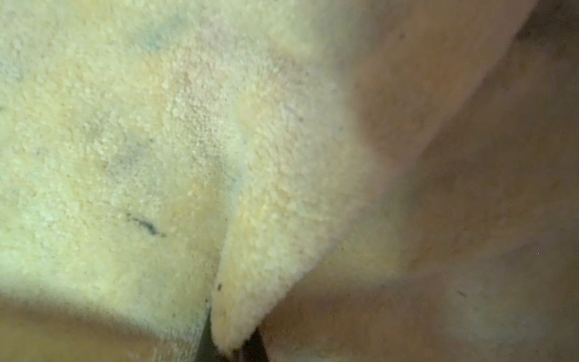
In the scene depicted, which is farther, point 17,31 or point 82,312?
point 82,312

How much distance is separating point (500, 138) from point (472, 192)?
0.051ft

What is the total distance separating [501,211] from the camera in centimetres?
9.8

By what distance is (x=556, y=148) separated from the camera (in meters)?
0.096

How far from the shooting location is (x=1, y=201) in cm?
6.9

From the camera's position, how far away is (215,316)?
8.4 centimetres

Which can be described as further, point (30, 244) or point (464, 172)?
point (464, 172)

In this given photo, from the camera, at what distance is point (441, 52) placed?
8.3 cm

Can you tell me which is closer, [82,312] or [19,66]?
[19,66]

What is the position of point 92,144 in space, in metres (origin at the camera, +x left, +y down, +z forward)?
(0.053, -0.009, 0.070)

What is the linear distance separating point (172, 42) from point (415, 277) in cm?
9.6

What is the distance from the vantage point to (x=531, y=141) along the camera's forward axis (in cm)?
9.5

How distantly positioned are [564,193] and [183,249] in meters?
0.108

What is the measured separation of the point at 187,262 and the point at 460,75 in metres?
0.089

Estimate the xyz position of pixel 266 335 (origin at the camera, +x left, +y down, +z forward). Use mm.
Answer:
(8, 44, 96)

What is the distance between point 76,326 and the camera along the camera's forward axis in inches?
3.38

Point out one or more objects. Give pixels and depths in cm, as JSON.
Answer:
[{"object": "cloth", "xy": [93, 100], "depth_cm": 6.7}]

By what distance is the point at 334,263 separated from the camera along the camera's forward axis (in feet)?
0.315
